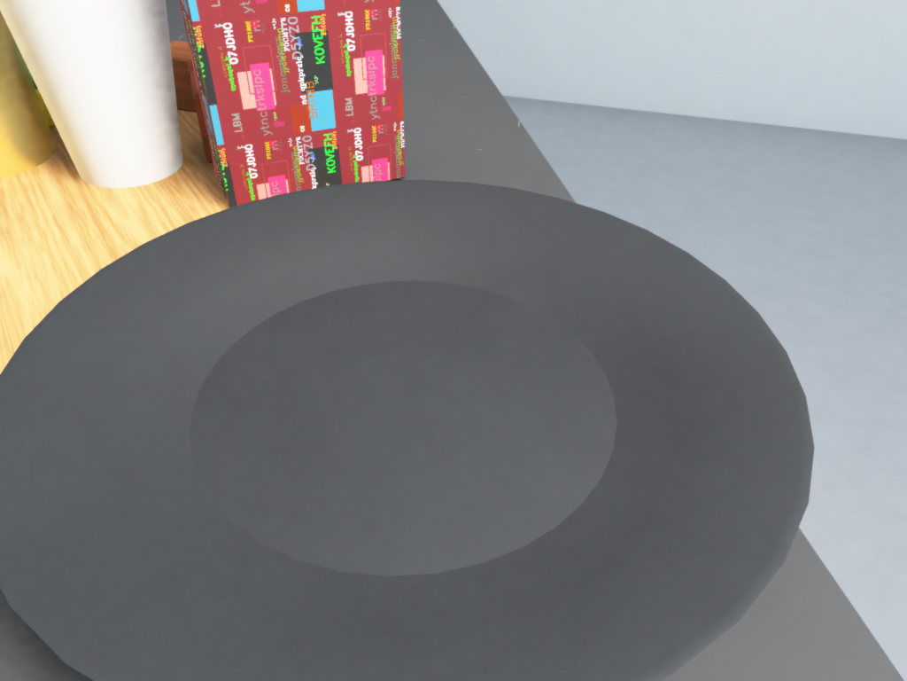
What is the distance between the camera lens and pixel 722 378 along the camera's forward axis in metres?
0.23

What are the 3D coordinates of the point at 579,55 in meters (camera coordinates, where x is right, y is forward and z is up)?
(0.533, 2.972, 1.202)

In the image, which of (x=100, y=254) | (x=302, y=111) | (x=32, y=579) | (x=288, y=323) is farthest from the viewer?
(x=302, y=111)

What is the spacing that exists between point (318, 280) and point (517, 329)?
84 millimetres

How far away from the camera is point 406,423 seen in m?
0.23

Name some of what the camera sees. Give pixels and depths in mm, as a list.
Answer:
- plate [398,447]: 218 mm

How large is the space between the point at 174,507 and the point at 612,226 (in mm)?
195

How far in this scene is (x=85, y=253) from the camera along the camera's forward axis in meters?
0.31

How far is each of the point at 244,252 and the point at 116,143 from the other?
121mm

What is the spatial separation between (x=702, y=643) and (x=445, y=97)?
1.355ft

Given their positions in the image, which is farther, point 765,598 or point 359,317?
point 359,317

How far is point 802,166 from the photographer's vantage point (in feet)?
8.50

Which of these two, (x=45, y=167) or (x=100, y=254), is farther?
(x=45, y=167)

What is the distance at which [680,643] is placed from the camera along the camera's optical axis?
0.481ft

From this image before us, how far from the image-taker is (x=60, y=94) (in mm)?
332

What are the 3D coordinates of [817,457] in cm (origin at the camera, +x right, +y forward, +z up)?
(74.9, 144.6, -24.1)

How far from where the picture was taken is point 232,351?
25.4 cm

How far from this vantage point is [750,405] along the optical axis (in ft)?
0.69
